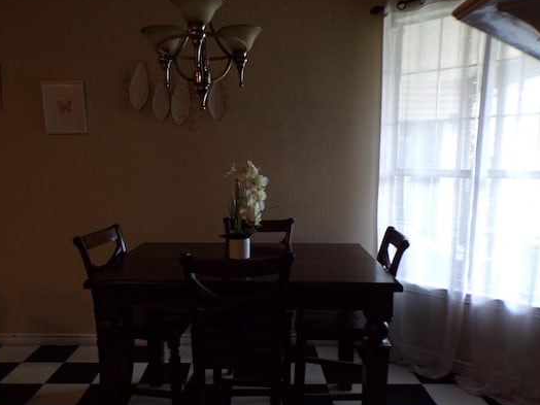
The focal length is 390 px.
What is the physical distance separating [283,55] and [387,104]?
75 cm

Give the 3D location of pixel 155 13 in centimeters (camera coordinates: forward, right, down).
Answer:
(257, -75, -123)

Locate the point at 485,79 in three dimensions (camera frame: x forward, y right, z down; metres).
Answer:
(2.15, 1.14, -0.65)

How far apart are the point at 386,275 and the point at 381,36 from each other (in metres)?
1.65

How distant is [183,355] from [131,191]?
1180 mm

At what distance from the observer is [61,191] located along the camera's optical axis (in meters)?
2.67

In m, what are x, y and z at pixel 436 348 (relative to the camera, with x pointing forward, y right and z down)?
(2.43, 1.03, 0.91)

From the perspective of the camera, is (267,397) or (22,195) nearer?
(267,397)

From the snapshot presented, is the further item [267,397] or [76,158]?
[76,158]

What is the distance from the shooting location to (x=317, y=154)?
2671mm

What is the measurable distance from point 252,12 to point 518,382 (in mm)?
2680

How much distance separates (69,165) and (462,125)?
2490 millimetres

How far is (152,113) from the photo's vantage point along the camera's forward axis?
2.63m

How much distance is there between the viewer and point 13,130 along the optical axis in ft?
8.61

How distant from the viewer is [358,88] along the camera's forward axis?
104 inches

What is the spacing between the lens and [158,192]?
268 cm

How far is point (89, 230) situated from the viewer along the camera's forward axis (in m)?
2.70

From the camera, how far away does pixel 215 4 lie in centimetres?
143

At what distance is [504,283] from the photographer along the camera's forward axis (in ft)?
7.06

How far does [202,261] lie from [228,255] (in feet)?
1.62
